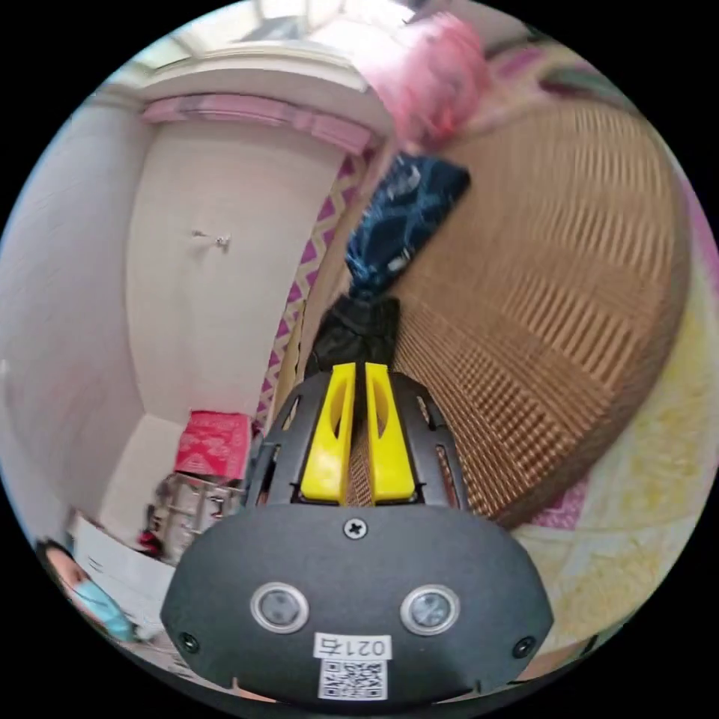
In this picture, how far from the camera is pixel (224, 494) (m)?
2.440 m from the camera.

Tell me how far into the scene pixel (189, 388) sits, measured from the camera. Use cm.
Pixel (189, 388) sits about 260.3 cm away.

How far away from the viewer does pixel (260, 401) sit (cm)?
293.9 cm.

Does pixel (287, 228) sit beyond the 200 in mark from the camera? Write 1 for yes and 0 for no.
0

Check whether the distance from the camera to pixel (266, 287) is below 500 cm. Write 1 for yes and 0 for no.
1

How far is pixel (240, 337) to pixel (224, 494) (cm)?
I'd say 228.4 cm.

